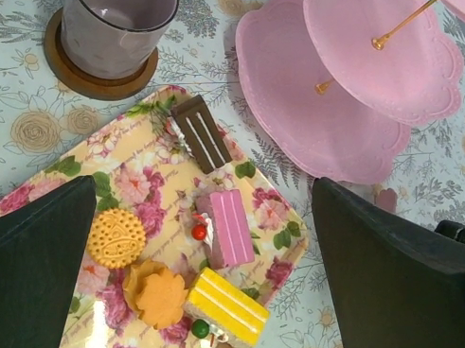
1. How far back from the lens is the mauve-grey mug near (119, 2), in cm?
38.7 cm.
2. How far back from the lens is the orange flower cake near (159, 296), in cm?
30.2 cm.
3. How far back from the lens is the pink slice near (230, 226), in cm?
35.4 cm.
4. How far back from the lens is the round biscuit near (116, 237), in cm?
32.3 cm.
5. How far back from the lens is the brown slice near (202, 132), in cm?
37.4 cm.
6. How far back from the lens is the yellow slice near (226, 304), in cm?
32.0 cm.
